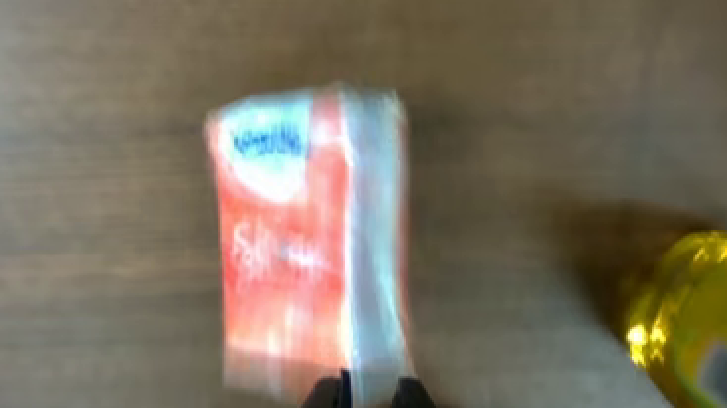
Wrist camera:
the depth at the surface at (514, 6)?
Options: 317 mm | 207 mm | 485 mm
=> 207 mm
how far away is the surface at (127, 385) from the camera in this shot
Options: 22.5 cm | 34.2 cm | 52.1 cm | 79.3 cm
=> 22.5 cm
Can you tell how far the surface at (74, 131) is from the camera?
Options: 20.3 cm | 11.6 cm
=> 20.3 cm
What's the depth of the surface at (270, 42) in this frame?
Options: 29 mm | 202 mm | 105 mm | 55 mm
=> 202 mm
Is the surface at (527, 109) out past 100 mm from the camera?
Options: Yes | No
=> Yes
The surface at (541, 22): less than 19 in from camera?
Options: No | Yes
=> Yes
